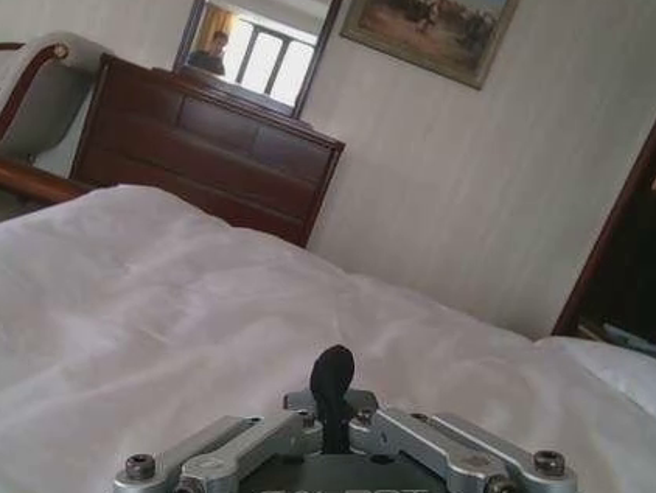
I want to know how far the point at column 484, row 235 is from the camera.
3.49 meters.
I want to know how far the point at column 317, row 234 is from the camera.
3.41 meters.
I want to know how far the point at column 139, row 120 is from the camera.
2.77 meters.
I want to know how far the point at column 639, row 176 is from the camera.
3.34 meters.
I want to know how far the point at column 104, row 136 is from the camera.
2.76 meters.
